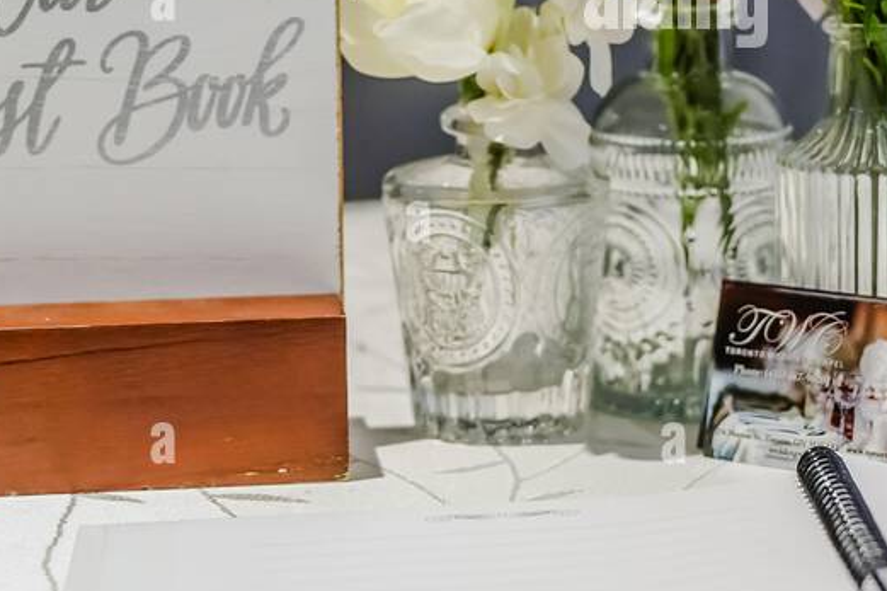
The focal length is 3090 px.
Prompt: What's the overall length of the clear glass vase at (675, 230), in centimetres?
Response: 13.3 centimetres

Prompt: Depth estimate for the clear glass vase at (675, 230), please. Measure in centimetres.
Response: 95.4 centimetres

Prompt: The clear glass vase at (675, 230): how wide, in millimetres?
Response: 54 millimetres

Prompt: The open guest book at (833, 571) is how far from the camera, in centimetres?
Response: 79.9 centimetres

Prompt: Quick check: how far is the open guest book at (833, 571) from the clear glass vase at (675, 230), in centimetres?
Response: 18.0 centimetres

